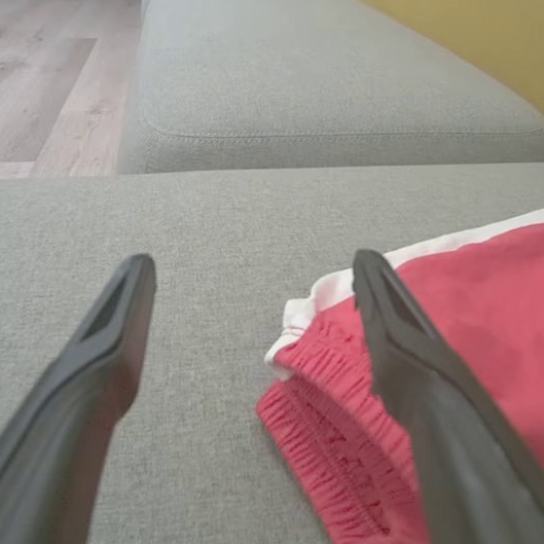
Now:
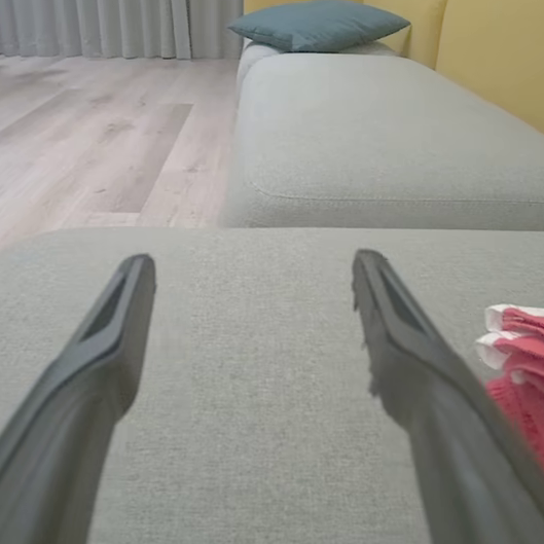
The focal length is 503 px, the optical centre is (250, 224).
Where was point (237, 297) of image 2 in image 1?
[101, 267]
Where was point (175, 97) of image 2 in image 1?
[77, 30]
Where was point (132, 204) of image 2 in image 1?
[26, 151]
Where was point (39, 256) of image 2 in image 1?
out of view
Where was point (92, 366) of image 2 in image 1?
on the gripper
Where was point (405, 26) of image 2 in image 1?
out of view
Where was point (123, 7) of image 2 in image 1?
out of view
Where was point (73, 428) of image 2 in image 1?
on the gripper
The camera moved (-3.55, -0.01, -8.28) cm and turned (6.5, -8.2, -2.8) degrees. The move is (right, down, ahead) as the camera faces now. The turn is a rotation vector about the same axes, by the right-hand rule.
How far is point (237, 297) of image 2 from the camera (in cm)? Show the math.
Match in image 1: (101, 267)
Lens distortion: small
With the camera's turn undone = (101, 267) rotated by (-6.5, 8.2, 2.8) degrees = (172, 318)
Shift in x = 172 - 237 = -65 px
Pixels from centre = 172 - 250 = -78 px
Depth = (focal length * move right - pixels from centre * move ahead) / shift = (503 * (-3.55) - (-78) * (-8.28)) / (-65) = (-1785.65 - 645.84) / (-65) = -2431.49 / (-65) = 37.4 cm
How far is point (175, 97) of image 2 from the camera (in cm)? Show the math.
Match in image 1: (77, 30)
Lens distortion: small
With the camera's turn undone = (77, 30) rotated by (-6.5, 8.2, 2.8) degrees = (166, 93)
Shift in x = 166 - 175 = -9 px, too small to triangulate
Depth ~ 257.5 cm
